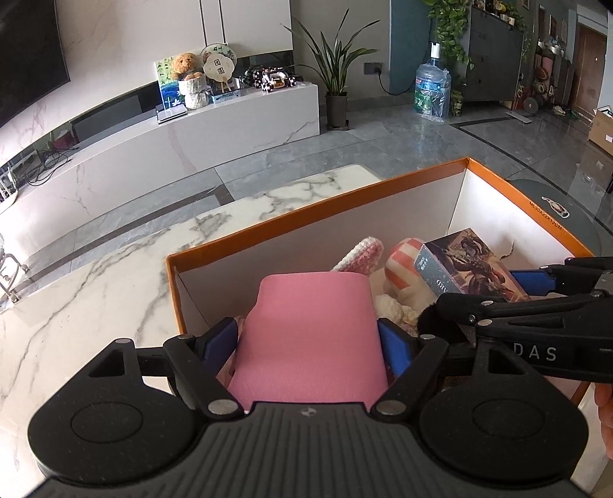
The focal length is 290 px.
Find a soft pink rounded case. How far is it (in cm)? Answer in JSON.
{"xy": [310, 337], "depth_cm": 12.7}
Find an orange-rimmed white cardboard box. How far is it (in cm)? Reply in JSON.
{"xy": [306, 214], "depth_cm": 19.3}
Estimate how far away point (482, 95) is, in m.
1.811
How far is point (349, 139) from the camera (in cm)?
143.9
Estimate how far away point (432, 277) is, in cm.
17.7
